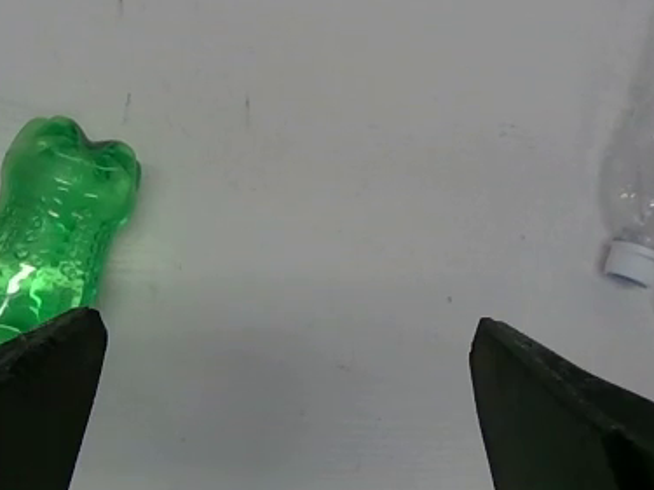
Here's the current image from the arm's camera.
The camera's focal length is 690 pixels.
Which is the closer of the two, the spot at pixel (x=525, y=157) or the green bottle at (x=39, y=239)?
The green bottle at (x=39, y=239)
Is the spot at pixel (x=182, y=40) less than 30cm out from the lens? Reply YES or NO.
NO
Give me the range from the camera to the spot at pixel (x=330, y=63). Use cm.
39.1cm
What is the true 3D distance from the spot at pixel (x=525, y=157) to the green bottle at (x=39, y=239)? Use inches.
11.4in
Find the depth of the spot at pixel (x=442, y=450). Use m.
0.396m
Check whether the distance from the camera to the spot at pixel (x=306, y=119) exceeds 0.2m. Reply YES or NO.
YES
